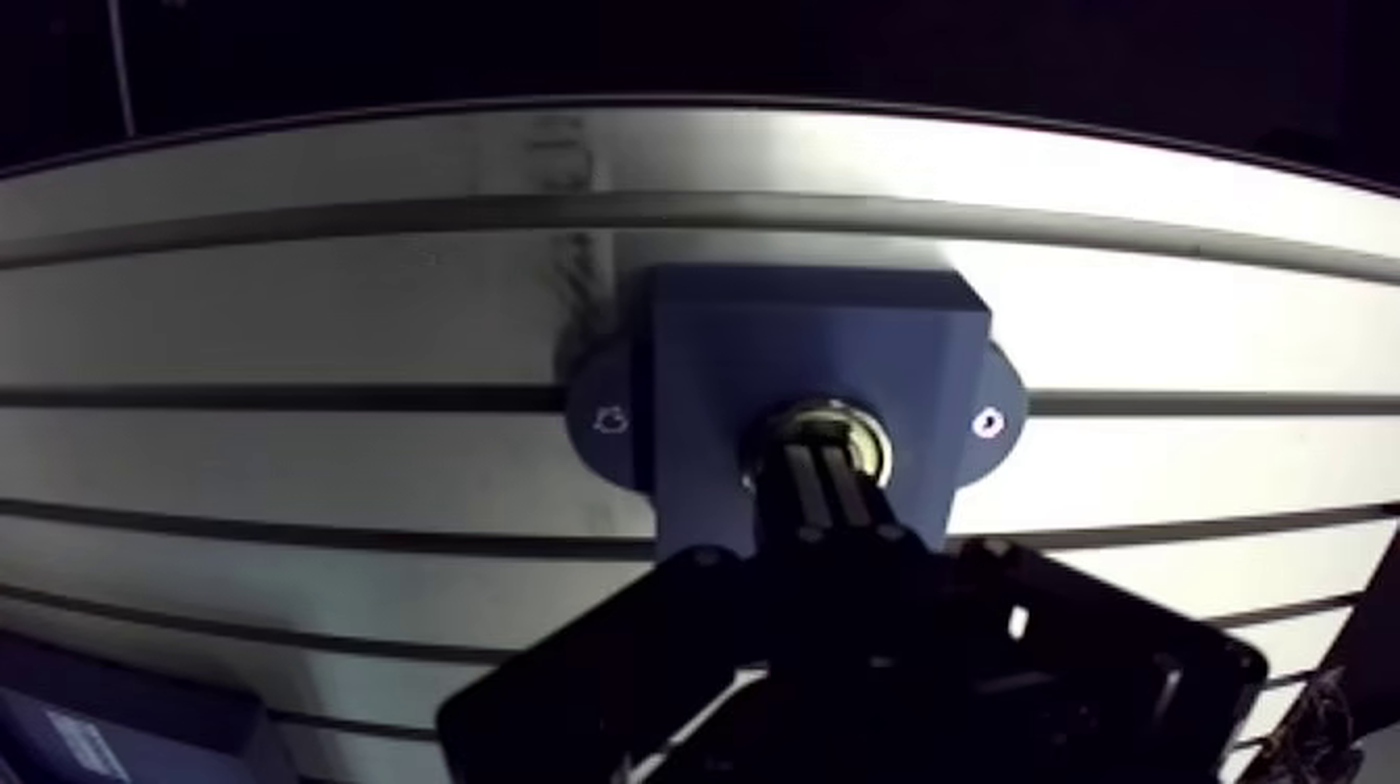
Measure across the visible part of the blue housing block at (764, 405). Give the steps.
Real size ~ 11.7 cm
Edges: (565, 416), (1025, 392)
Apparent size = sqrt((1025 - 565)**2 + (416 - 392)**2) = 461 px
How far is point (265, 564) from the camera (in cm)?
23.7
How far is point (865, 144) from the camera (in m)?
0.170
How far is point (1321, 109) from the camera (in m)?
0.159
